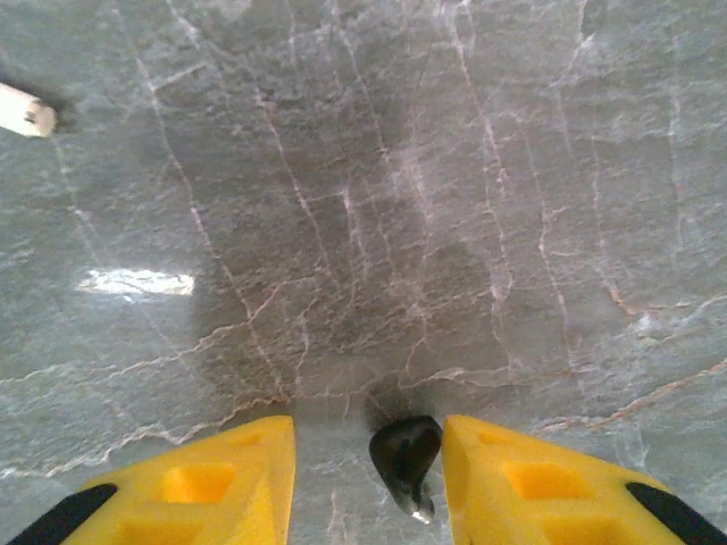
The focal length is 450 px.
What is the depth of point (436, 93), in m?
0.07
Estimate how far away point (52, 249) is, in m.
0.08
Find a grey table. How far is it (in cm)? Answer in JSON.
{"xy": [375, 204], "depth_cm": 8.1}
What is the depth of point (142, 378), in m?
0.09
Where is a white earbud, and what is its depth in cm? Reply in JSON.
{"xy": [23, 111], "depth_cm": 6.7}
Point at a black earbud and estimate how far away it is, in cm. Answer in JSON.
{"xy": [406, 455], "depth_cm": 9.5}
